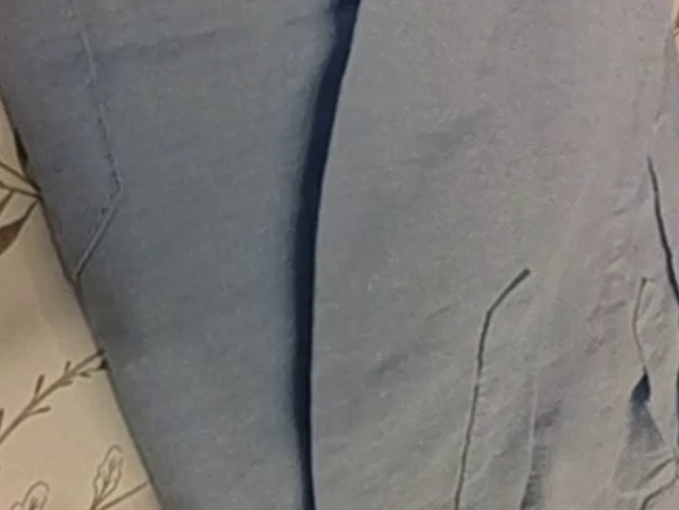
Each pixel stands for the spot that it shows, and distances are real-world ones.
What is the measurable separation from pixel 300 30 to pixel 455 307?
8.2cm

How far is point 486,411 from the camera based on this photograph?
200 millimetres

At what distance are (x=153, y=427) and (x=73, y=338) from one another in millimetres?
25

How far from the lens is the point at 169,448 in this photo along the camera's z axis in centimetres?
14.1

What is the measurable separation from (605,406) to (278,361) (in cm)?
15.5

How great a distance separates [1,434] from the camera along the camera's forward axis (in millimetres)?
123

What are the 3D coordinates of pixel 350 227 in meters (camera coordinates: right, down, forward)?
(0.003, -0.006, 0.162)

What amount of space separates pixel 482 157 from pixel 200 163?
86 mm

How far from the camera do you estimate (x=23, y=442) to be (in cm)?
12.7

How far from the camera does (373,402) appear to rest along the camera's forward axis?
0.557 ft

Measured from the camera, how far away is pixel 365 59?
162 mm

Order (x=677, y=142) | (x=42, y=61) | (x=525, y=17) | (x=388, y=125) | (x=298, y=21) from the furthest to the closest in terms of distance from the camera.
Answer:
(x=677, y=142) > (x=525, y=17) > (x=388, y=125) > (x=298, y=21) > (x=42, y=61)

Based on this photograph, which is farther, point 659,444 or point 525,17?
point 659,444

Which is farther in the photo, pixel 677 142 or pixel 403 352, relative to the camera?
pixel 677 142

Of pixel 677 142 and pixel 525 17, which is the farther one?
pixel 677 142

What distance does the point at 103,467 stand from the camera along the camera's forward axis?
0.452ft

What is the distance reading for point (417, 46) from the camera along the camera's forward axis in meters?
0.173

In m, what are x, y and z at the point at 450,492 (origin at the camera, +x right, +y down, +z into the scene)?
(0.033, 0.068, 0.195)

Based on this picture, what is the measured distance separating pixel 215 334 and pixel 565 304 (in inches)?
5.11

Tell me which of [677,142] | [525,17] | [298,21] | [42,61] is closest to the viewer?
[42,61]

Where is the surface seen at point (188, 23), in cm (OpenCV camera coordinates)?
(-2.9, -4.5, 13.1)

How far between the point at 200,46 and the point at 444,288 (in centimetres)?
8.8

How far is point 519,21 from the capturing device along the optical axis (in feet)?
0.648
